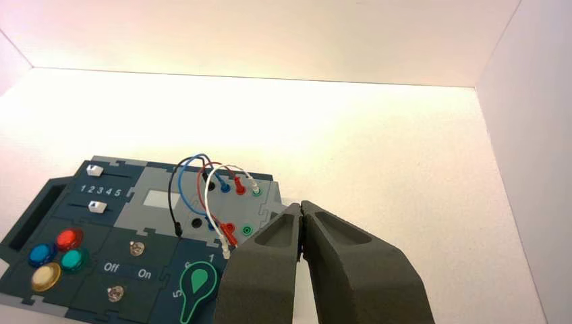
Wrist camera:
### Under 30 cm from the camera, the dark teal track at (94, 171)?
Nope

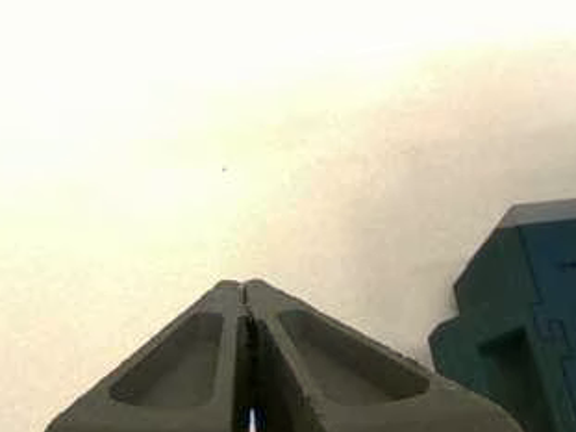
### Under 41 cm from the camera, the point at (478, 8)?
Nope

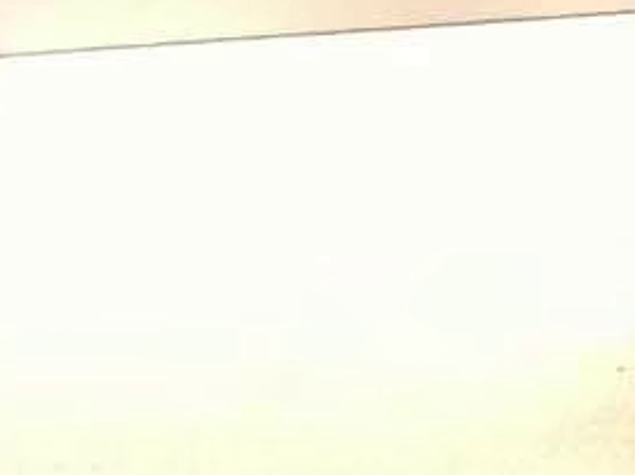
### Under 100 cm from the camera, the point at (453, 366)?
Yep

